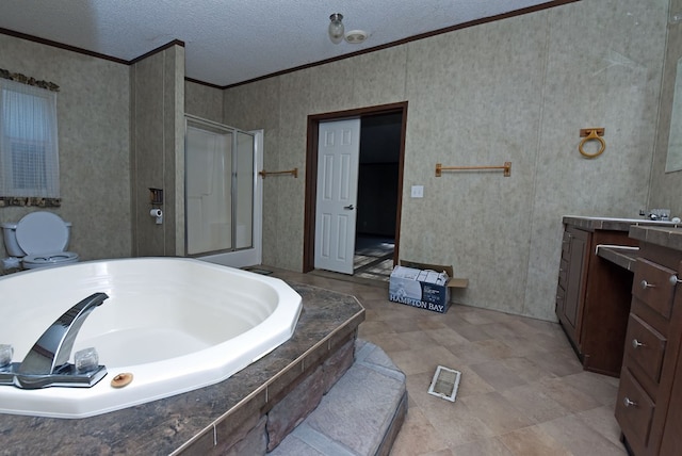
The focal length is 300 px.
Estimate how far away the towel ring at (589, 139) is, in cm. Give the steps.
Edges: (592, 127), (592, 159)
Real span ≈ 22.7 cm
Span in pixels = 159 − 127 = 32 px
Depth = focal length × real span ÷ span in pixels = 300 × 22.7 ÷ 32 = 212.8 cm
